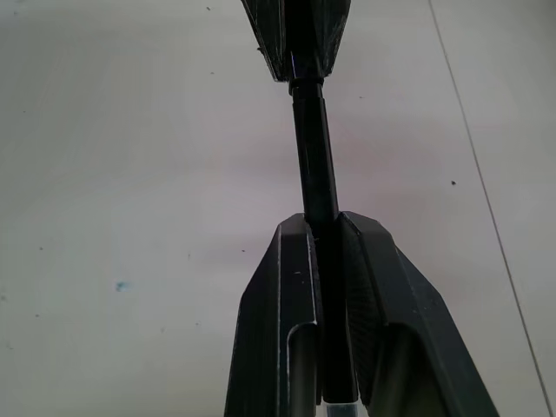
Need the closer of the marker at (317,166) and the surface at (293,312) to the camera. The surface at (293,312)
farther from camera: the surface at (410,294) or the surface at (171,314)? The surface at (171,314)
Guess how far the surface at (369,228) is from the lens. Around 0.080 meters
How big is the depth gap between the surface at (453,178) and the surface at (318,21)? Around 0.127 meters
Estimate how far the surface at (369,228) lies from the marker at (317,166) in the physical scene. Around 0.025 meters
